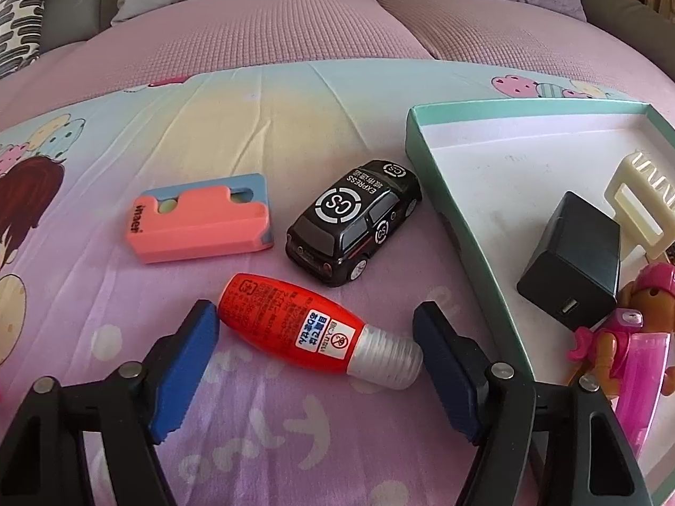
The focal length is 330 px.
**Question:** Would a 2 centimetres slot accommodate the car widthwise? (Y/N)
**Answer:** N.

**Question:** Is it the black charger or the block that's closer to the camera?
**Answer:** The black charger.

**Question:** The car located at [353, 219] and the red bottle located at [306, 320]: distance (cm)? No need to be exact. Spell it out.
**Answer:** Four centimetres.

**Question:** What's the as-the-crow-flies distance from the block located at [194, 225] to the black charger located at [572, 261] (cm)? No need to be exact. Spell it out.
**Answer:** Sixteen centimetres.

